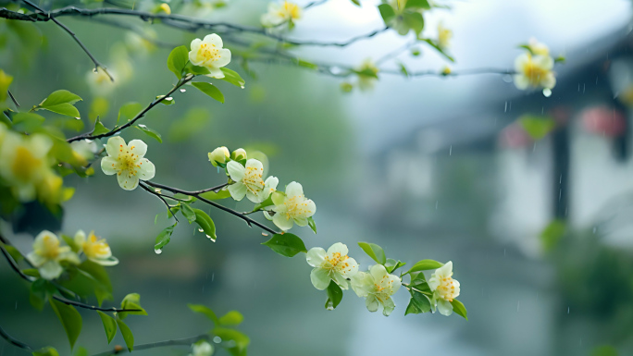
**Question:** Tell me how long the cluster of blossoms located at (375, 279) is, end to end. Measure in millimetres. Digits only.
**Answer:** 90

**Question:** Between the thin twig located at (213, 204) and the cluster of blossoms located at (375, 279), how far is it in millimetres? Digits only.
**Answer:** 105

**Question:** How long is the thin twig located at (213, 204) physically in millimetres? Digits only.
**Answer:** 86

